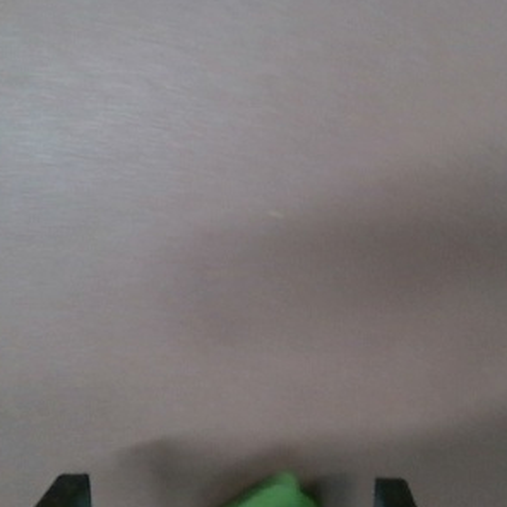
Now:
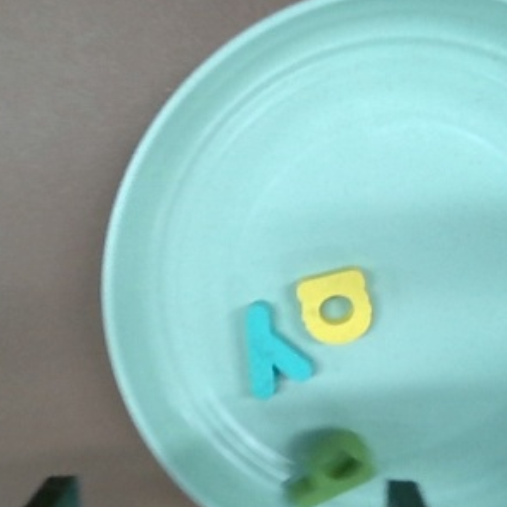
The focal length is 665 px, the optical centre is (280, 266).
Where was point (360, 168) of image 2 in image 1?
out of view
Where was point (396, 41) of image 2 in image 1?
out of view
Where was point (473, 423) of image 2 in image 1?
out of view
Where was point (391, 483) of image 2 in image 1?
on the gripper
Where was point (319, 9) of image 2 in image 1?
out of view
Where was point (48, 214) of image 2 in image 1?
out of view
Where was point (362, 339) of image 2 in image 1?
out of view
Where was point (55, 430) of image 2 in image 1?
out of view
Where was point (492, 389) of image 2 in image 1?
out of view
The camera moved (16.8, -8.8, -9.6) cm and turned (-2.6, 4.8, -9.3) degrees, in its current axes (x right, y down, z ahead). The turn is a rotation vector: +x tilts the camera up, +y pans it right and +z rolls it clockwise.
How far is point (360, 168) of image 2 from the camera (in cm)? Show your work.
Same point in image 1: out of view, so can't triangulate
Depth ≈ 23.0 cm
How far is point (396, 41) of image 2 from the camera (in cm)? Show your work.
Same point in image 1: out of view, so can't triangulate
Depth ≈ 21.5 cm
